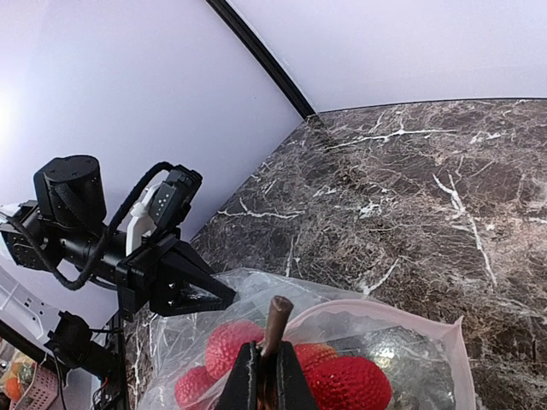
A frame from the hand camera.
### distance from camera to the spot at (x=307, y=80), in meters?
around 0.689 m

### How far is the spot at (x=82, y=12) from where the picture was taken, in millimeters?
around 498 mm

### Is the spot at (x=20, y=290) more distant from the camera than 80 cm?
no

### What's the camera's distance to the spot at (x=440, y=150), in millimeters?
around 333 mm

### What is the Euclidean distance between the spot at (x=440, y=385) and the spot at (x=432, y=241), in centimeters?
around 14.2 cm

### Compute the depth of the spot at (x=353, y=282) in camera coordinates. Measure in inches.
around 11.5 in

